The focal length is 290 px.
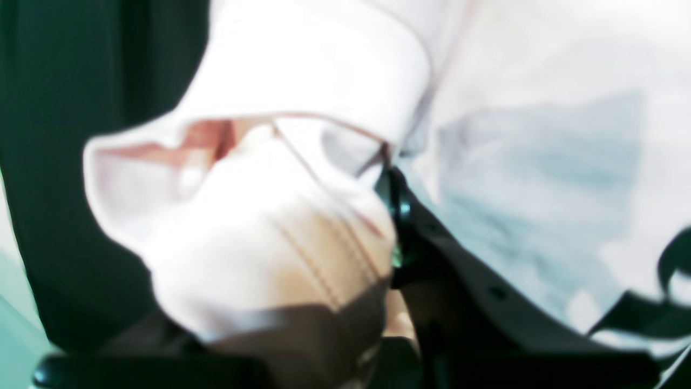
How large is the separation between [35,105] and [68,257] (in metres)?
0.135

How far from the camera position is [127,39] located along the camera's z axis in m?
0.159

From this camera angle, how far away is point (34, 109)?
0.201 meters

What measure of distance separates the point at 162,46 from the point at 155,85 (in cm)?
2.2

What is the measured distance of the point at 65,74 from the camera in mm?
181

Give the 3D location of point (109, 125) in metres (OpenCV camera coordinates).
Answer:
(-0.153, -0.046, 0.186)

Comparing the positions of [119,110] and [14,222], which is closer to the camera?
[119,110]

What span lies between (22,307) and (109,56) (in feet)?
1.168

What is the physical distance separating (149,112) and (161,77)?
0.077ft

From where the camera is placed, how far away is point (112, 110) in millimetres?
180

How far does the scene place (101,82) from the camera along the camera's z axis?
0.574ft

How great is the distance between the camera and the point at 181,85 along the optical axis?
160mm

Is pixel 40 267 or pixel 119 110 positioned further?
pixel 40 267

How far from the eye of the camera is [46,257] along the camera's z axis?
270 millimetres

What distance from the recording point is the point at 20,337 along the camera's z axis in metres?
0.364

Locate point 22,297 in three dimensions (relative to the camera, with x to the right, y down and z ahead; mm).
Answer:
(-365, 111, 319)

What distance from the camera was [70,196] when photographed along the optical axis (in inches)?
8.79

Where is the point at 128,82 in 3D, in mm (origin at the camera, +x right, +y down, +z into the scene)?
(-129, -67, 169)

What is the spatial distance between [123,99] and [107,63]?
21 millimetres
